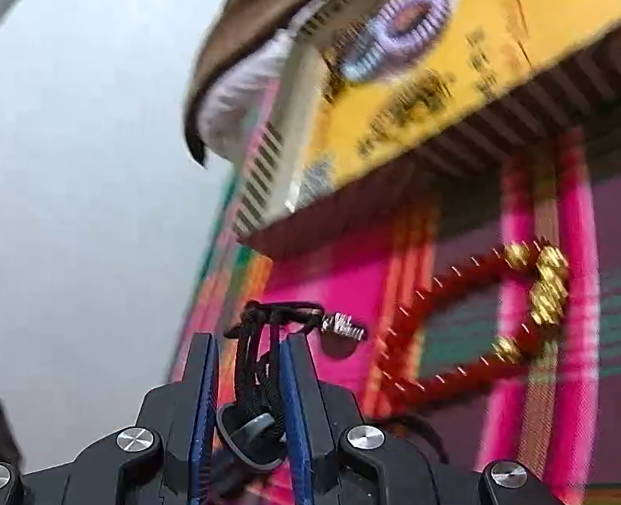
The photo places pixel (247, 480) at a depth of 22 centimetres.
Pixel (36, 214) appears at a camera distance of 121 centimetres.
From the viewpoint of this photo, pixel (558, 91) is 14 centimetres away.
